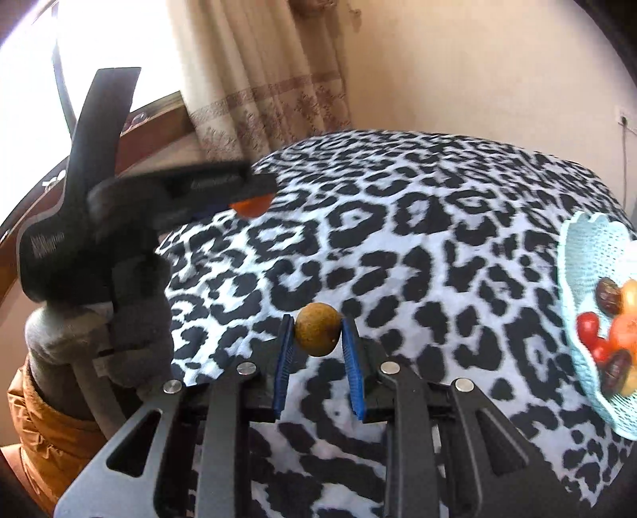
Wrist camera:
Compute the depth of the spot at (399, 311) in camera coordinates.
~18.0 centimeters
Determine the distance from the spot at (399, 373) to the spot at (151, 238).
~11.8 centimeters
How far back from the lens is the spot at (149, 222)?
~8.4 centimeters
How far is the spot at (429, 76) from me, looking through this camera?
~78.8 centimeters
The spot at (331, 75) or the spot at (399, 373), which one's closer?
the spot at (399, 373)
